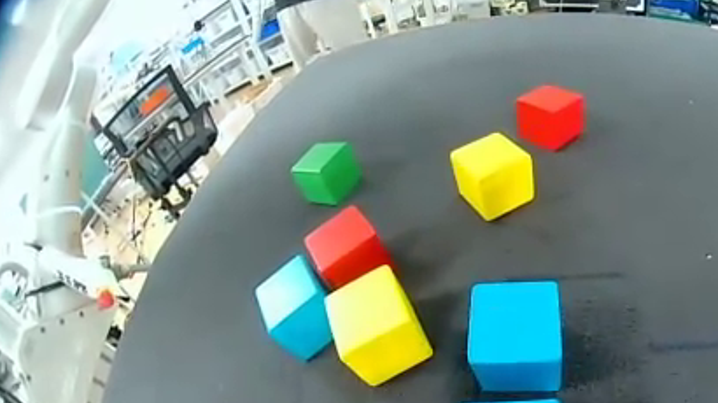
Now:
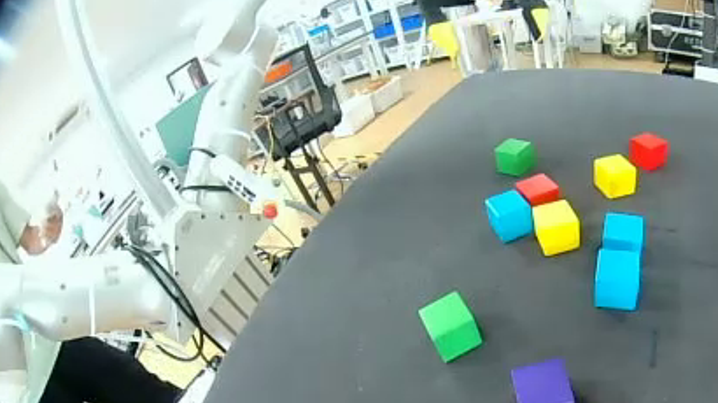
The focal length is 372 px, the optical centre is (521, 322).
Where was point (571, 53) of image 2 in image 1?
[458, 21]
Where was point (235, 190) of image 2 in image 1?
[68, 283]
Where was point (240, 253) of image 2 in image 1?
[93, 353]
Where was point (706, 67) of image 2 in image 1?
[605, 13]
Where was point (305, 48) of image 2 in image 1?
[169, 70]
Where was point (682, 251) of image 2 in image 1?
[641, 320]
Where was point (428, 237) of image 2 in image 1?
[213, 355]
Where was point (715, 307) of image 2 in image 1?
out of view
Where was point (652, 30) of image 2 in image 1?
out of view
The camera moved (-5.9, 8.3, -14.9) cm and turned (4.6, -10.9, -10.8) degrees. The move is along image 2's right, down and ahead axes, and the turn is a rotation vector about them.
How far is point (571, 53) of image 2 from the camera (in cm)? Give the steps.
Same point in image 1: (458, 21)
Lens distortion: too large to triangulate
Depth by eye ≈ 309.8 cm
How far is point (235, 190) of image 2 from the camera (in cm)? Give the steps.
Same point in image 1: (68, 283)
Lens distortion: too large to triangulate
Depth by eye ≈ 45.6 cm
